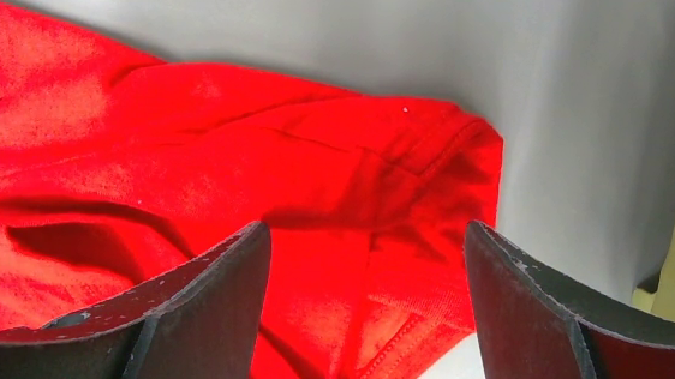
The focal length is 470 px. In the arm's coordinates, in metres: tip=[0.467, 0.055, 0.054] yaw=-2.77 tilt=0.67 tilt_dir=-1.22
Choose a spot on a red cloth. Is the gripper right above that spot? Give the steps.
Red cloth: at (133, 158)
Where the gripper would land: (365, 211)
Offset right in the picture ≈ -0.079 m
Offset up in the picture ≈ 0.020 m
Picture right, in the arm's axes = (cos(yaw), sin(yaw)) = (cos(-2.77), sin(-2.77)) = (-0.932, -0.363)
Picture up, in the arm's axes = (-sin(yaw), cos(yaw)) = (0.363, -0.932)
Move = offset right * picture right + offset up * picture up = -0.079 * (-0.932, -0.363) + 0.020 * (0.363, -0.932) = (0.081, 0.010) m
Goal = tip + move = (0.467, 0.055) + (0.081, 0.010) = (0.548, 0.065) m
Distance to move = sqrt(0.081^2 + 0.010^2) = 0.082 m
Lined up (within 0.02 m)? 0.082 >= 0.02, so no
